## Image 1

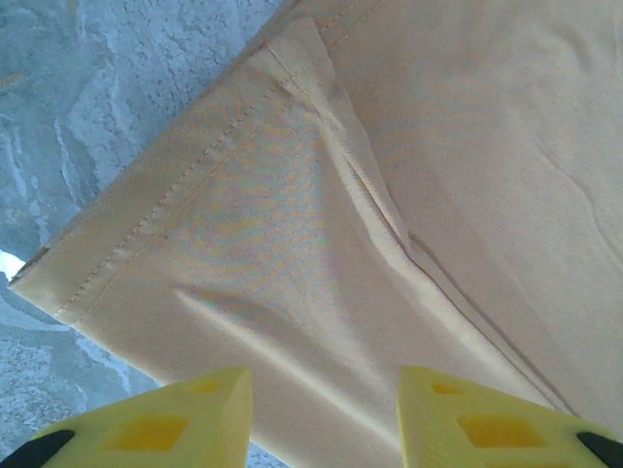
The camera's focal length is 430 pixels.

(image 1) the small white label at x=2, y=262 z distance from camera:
12.8 centimetres
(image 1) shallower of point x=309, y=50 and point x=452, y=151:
point x=309, y=50
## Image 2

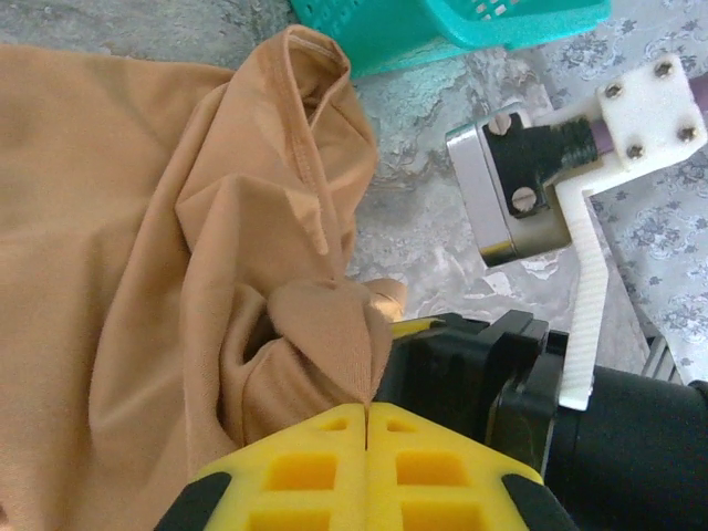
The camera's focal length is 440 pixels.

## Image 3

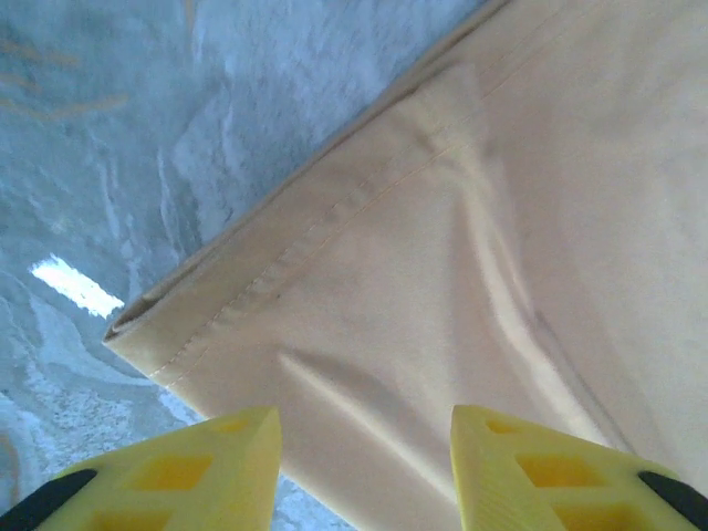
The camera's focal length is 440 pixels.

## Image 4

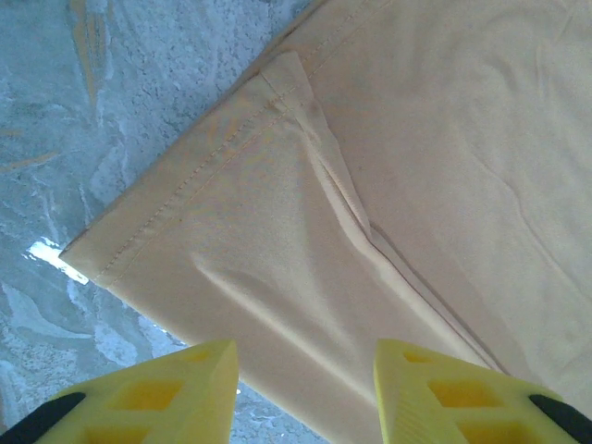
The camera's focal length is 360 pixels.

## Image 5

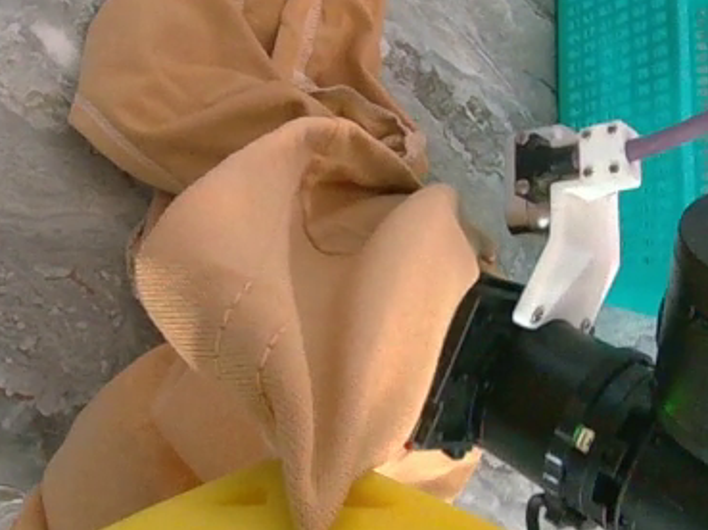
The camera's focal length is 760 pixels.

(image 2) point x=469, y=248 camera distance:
33.5 centimetres
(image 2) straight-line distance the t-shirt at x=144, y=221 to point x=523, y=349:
15.0 centimetres
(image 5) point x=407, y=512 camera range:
7.8 centimetres
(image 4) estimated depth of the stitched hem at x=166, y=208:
14.6 centimetres
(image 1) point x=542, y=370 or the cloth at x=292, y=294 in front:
the cloth at x=292, y=294
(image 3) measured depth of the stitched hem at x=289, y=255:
11.9 centimetres
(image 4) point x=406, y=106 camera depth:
16.0 centimetres
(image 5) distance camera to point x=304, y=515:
7.3 centimetres
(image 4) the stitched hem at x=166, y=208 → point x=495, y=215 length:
16.2 centimetres
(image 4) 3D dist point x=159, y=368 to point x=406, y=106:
14.1 centimetres
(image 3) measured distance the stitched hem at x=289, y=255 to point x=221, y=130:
3.6 centimetres
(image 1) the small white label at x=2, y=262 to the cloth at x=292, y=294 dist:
8.9 centimetres
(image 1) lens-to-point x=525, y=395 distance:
19.6 centimetres
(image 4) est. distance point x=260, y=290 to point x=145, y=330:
5.2 centimetres
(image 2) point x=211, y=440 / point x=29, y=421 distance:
6.6 centimetres
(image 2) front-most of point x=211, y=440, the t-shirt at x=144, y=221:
point x=211, y=440
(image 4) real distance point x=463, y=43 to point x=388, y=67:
3.8 centimetres
